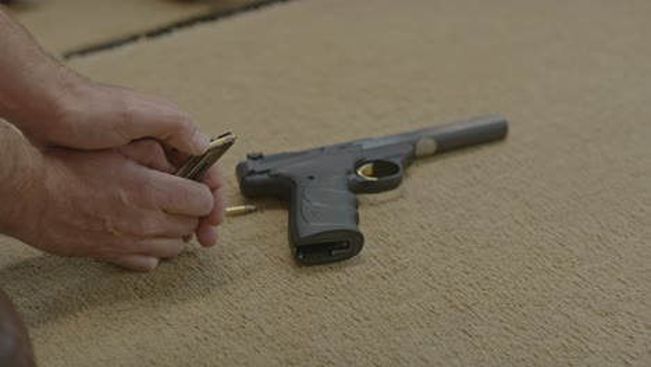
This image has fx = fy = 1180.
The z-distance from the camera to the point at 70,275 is 0.857 metres.
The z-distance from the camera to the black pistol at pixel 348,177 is 0.930 metres.
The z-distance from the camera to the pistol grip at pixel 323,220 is 0.862 metres.
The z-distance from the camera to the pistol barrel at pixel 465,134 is 1.014 metres.
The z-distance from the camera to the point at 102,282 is 0.849 metres.
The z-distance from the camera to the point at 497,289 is 0.841 metres.
